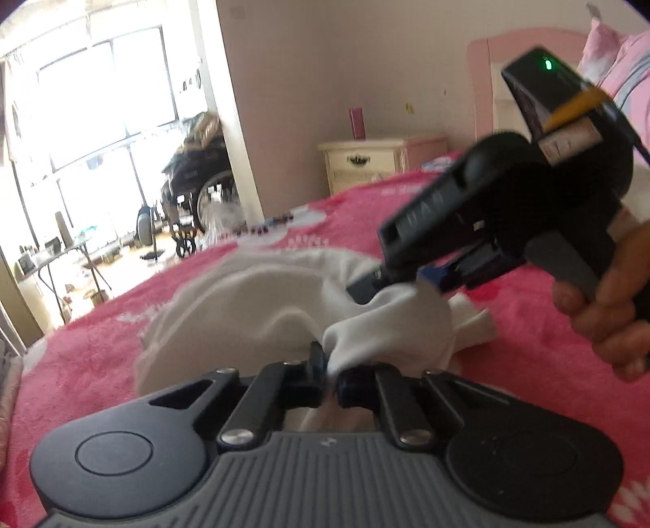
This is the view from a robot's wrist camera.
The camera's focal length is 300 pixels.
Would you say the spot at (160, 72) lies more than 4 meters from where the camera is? Nope
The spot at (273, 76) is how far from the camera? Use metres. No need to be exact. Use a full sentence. The image puts the spot at (273, 76) at a depth of 1.4 meters.
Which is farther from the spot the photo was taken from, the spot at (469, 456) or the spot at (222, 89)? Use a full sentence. In this photo, of the spot at (469, 456) and the spot at (222, 89), the more distant one is the spot at (222, 89).
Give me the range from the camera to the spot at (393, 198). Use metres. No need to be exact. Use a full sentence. Seen from the camera, the spot at (393, 198) lies at a depth of 0.7 meters.
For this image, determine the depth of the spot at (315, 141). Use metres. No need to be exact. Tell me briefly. The camera depth at the spot at (315, 141) is 1.7 meters.
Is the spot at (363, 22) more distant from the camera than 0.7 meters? Yep
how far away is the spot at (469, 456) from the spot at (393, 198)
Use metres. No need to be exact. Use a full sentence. The direct distance between the spot at (393, 198) and the spot at (469, 456) works out to 0.7 meters.
